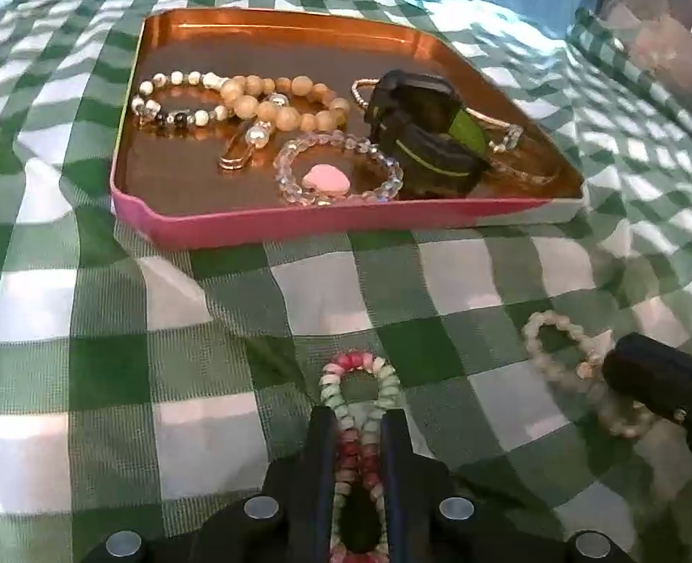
> Along the viewing direction, how far away is the black watch at (426, 138) in mm? Tell me briefly.
Around 201mm.
> distance from the pink heart at (328, 178) to the black watch at (426, 138) in mm? Tell me briefly.
My estimate is 50mm.
> Kindly provide the distance between the point at (349, 392) and the point at (687, 327). I need it in mm. Tell me briefly.
196mm
> Could you estimate how much farther the point at (570, 386) is from the camera than the point at (349, 392) in mm? Tell me briefly.
Roughly 21mm.
> Estimate how far from the lens the pink heart at (328, 178) is. I need it in mm. Tell me briefly.
It's 198mm away.
